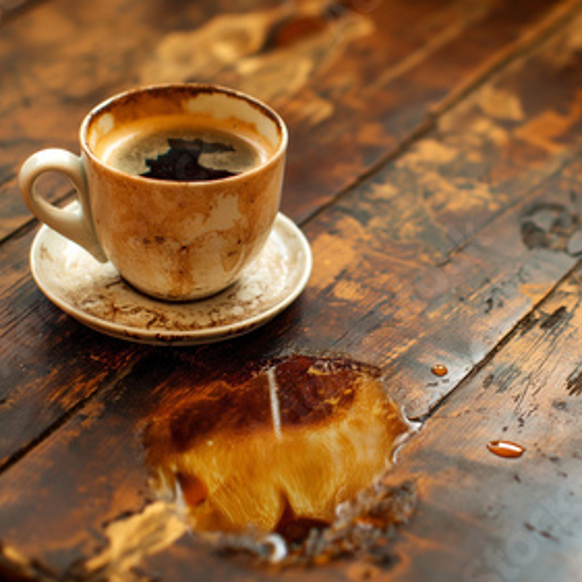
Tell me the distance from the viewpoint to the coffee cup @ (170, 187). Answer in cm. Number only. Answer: 56.8
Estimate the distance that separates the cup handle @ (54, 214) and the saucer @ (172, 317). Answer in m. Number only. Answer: 0.075
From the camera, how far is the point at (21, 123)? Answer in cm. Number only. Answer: 75.5
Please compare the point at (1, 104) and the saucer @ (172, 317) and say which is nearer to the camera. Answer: saucer @ (172, 317)
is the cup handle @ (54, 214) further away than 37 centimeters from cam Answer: yes
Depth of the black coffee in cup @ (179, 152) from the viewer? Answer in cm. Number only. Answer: 62.3
